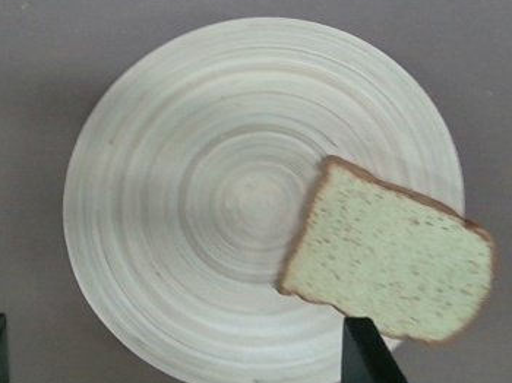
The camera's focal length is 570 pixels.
How far does the TCP still need to travel forward to reach the level of the bread slice at (382,252)? In inches, please. -> 10.0
How much more must the gripper move forward for its fingers to be level with the round beige plate at (190,176)? In inches, please. -> 11.1
Horizontal alignment with the bread slice at (382,252) requires moving which way, left or right? -> right
